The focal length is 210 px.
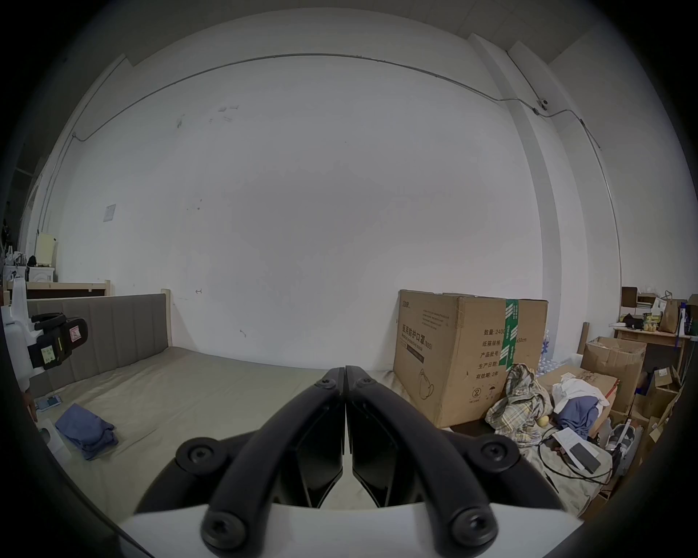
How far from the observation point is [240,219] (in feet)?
3.708

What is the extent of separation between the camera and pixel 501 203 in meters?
1.285

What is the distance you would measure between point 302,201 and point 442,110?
57.72 inches

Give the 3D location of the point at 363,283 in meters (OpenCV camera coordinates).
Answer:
(0.082, 0.024, 1.190)

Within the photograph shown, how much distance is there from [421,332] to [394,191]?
0.867 m

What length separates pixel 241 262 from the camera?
3.705ft

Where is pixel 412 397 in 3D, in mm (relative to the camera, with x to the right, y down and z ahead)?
(296, 554, 838)

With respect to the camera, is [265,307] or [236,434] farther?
[265,307]

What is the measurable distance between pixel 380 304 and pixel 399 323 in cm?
16.3

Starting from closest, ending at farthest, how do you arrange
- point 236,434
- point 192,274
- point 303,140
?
point 236,434 < point 192,274 < point 303,140

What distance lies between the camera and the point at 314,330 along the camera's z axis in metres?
1.161

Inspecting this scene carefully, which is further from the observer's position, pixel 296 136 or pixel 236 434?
pixel 296 136

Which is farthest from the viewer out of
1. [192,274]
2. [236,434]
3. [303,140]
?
[303,140]

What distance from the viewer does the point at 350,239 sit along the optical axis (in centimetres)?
118.6

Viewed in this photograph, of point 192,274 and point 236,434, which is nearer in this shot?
point 236,434

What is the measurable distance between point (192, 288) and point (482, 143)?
249.9 centimetres

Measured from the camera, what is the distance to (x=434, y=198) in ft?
4.042

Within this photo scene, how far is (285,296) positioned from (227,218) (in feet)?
2.079

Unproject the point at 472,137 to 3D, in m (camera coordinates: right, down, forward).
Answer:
(1.047, -1.212, 1.274)

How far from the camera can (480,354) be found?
599mm

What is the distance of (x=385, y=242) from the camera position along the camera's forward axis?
1203 millimetres

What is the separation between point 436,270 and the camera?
4.028ft

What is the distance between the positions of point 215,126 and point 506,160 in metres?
2.498
